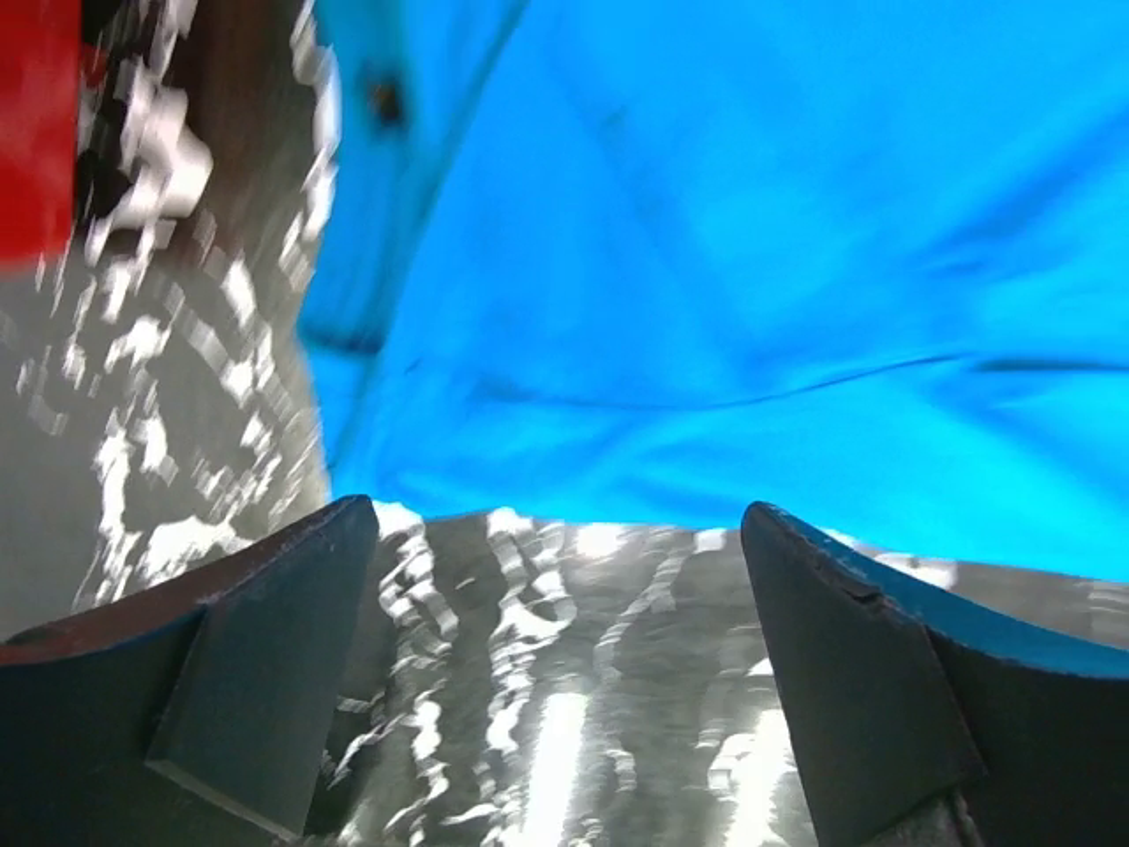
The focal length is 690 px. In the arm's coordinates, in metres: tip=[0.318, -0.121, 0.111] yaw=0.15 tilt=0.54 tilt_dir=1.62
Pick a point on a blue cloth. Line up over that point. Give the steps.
Blue cloth: pixel (676, 263)
Going straight down, the gripper lands at: (543, 393)
Gap right in the picture ≈ 0.044 m
Gap up in the picture ≈ 0.046 m
Picture right, in the arm's axes = (cos(yaw), sin(yaw)) = (cos(0.15), sin(0.15)) = (0.989, 0.149)
Picture up, in the arm's axes = (-sin(yaw), cos(yaw)) = (-0.149, 0.989)
Move = gap right × picture right + gap up × picture up = 0.044 × (0.989, 0.149) + 0.046 × (-0.149, 0.989) = (0.037, 0.052) m
Goal = tip + move = (0.318, -0.121) + (0.037, 0.052) = (0.355, -0.069) m
Distance to move = √(0.037² + 0.052²) = 0.064 m
Lined up before moving (within 0.02 m)? 0.064 ≥ 0.02, so no
